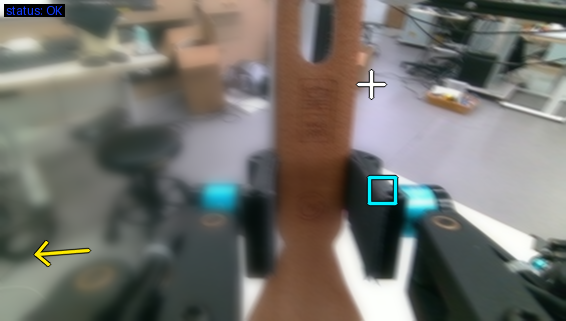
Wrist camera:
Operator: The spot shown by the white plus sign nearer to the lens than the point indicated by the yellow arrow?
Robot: no
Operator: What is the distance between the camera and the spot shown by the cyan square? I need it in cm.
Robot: 7.7 centimeters
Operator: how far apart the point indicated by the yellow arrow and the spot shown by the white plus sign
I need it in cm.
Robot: 301.7 centimeters
